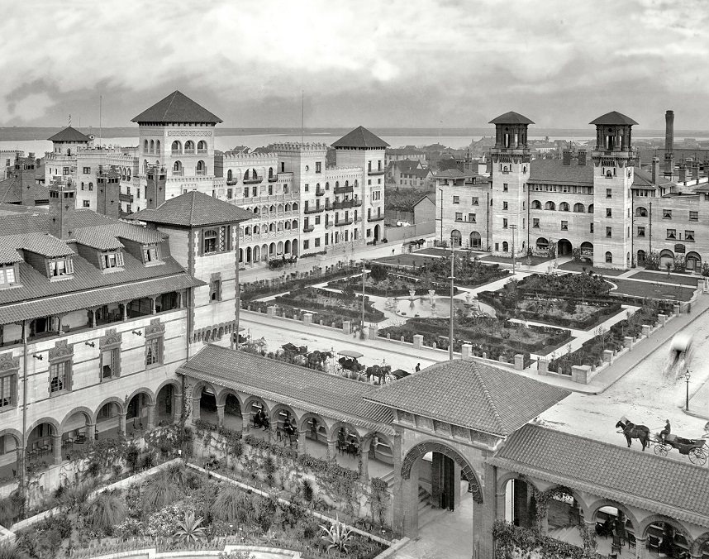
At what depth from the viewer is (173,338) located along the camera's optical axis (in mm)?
34304

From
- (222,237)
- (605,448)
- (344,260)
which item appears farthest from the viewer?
(344,260)

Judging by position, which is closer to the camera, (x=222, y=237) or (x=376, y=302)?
(x=222, y=237)

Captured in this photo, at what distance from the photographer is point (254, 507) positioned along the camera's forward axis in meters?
26.3

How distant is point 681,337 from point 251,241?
4092 cm

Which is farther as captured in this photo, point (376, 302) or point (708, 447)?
point (376, 302)

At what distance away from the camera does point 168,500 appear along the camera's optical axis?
2704 centimetres

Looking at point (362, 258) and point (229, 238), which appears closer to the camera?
point (229, 238)

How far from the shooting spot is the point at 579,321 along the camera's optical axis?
175ft

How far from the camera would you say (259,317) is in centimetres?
5643

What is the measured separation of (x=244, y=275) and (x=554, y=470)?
5132 cm

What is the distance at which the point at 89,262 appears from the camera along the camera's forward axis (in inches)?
1290

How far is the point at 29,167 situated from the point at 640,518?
50.9m

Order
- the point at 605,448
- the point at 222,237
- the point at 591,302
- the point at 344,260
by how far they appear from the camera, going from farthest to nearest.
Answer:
the point at 344,260, the point at 591,302, the point at 222,237, the point at 605,448

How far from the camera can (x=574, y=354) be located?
147 ft

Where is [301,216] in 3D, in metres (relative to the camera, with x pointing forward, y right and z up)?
(80.16, -5.53, 6.52)

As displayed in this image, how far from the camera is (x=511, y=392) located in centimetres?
2458

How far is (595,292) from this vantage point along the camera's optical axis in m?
60.7

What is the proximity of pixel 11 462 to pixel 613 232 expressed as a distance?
197 ft

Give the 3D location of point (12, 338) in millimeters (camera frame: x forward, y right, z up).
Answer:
(28793, -12850, -2228)

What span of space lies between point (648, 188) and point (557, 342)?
3180 cm

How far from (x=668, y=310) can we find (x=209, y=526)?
41.1 m

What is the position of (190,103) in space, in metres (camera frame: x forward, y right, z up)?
(71.01, -14.97, 15.97)
